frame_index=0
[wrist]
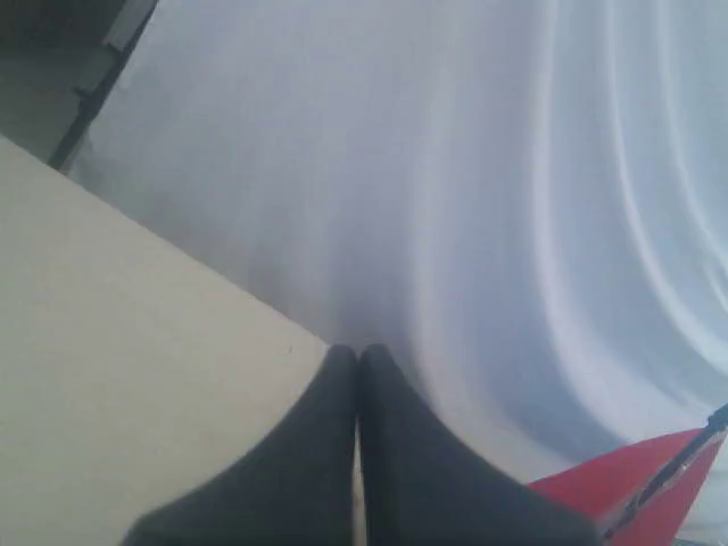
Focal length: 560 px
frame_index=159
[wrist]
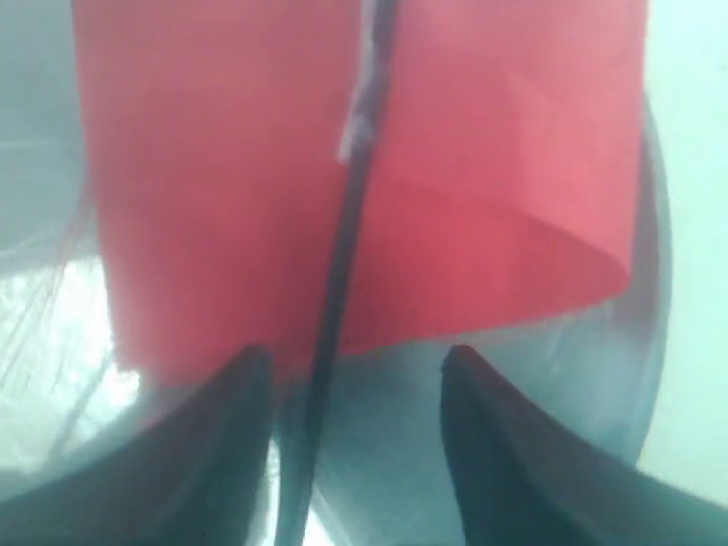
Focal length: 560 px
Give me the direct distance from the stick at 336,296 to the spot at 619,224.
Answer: 0.101 m.
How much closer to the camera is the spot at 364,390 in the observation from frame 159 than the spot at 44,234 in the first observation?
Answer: 0.359 m.
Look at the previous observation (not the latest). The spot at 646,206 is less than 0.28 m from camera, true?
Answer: No.
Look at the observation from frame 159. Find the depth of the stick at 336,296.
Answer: 0.164 m.
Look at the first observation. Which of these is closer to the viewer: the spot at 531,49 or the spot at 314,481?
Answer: The spot at 314,481.
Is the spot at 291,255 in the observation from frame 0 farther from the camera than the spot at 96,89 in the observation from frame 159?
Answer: Yes.
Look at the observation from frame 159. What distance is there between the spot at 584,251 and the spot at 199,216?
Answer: 0.121 m.
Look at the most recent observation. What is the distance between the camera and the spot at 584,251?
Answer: 0.184 m.
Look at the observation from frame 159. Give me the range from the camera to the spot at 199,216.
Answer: 0.155 m.
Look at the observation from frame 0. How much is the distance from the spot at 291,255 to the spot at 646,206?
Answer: 0.457 m.
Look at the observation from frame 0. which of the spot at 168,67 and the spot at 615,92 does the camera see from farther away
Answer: The spot at 168,67.
